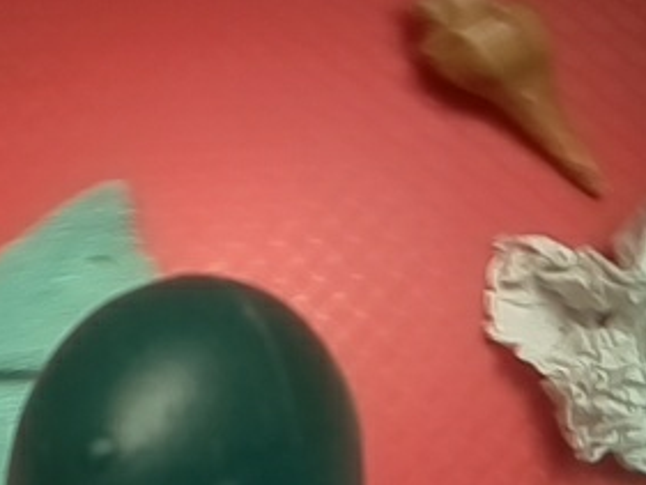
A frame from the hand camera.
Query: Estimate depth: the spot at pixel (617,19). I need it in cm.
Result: ~24.7 cm
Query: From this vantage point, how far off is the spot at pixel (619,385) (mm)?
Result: ~202 mm
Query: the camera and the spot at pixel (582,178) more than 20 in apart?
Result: no
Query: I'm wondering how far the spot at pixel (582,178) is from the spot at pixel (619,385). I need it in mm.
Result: ~61 mm
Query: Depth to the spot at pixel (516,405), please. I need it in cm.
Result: ~21.4 cm
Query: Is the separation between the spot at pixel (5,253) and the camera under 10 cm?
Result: no
